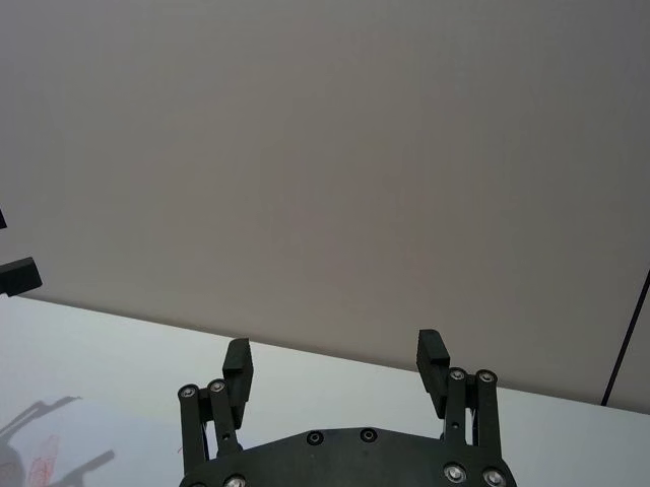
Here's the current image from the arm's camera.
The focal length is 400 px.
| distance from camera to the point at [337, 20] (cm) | 33 |
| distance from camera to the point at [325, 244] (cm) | 43 |
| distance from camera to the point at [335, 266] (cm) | 44 |
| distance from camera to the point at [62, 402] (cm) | 36 |
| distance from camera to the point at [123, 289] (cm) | 51 |
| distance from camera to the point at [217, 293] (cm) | 48 |
